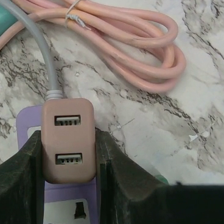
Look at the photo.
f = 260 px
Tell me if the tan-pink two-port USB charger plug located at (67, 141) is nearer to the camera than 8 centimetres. no
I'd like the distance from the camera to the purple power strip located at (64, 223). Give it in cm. 15.9 centimetres
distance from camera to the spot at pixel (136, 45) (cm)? 16.5 centimetres
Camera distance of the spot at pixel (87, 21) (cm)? 17.5 centimetres
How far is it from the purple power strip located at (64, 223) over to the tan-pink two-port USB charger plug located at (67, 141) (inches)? 2.6 inches
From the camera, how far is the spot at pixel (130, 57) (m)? 0.170 metres
